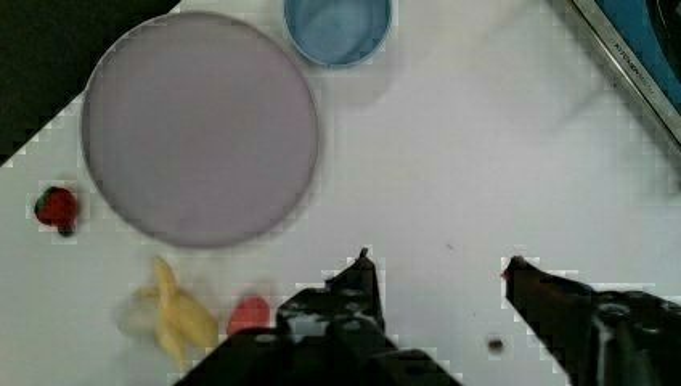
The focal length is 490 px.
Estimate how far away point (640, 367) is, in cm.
9.8
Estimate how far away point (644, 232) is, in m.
0.53
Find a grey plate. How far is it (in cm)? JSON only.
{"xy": [201, 124], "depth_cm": 52.5}
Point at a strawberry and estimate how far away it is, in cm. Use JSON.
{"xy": [57, 208], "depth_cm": 52.4}
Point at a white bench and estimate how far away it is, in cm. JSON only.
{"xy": [450, 151], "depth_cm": 53.7}
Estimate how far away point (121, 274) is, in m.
0.54
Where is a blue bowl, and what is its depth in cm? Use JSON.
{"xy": [338, 28], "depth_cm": 53.5}
